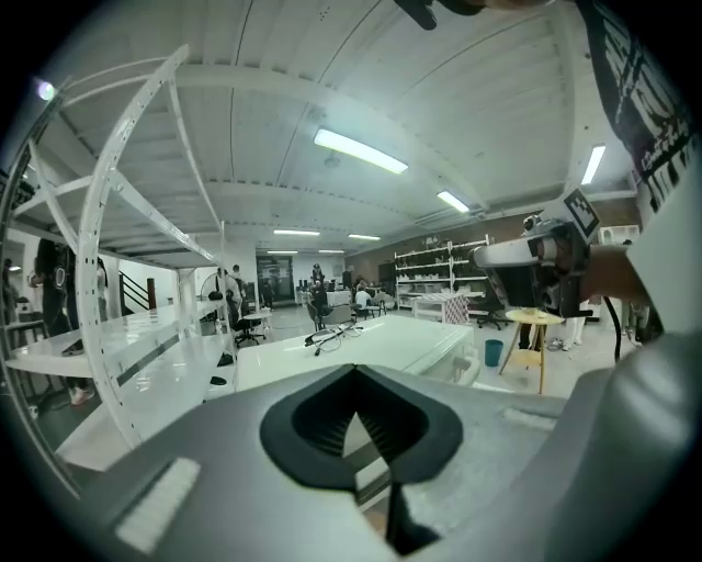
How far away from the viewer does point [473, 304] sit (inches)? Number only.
135.9
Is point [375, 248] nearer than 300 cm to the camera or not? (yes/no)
No.
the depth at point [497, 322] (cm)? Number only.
272.6
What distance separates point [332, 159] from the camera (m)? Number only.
1.611
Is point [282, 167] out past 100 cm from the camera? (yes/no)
Yes.
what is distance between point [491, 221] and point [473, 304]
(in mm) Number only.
2178
